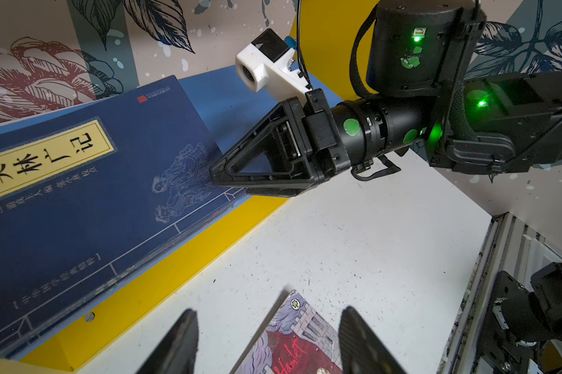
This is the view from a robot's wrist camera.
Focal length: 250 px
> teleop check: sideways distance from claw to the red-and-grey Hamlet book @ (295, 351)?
About 1.5in right.
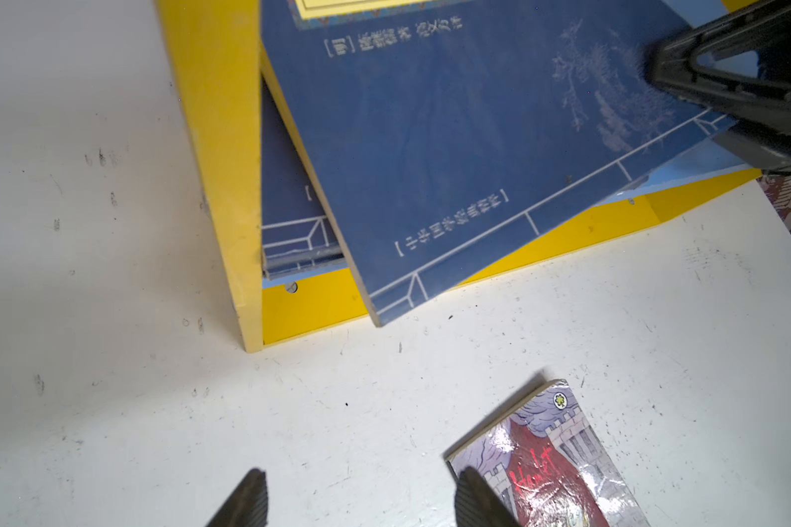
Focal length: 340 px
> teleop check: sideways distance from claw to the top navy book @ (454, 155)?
About 1.4in right.
